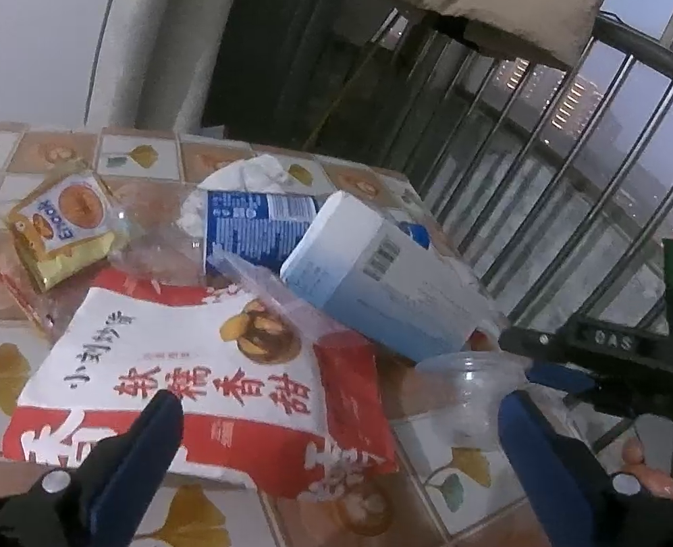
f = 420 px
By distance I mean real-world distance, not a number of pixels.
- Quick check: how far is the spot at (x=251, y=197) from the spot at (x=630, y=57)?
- about 103.6 cm
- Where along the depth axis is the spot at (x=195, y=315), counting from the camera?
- about 24.1 cm
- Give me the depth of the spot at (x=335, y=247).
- about 24.6 cm
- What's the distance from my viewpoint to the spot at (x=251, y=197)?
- about 26.4 cm
